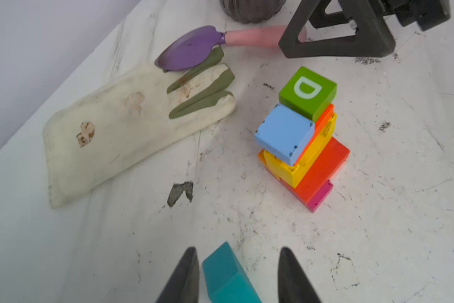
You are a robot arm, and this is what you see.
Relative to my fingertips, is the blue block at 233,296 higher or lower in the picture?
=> lower
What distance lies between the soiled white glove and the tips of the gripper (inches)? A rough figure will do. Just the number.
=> 11
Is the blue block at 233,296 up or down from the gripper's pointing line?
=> down
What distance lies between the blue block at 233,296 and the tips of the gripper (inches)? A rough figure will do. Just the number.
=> 5
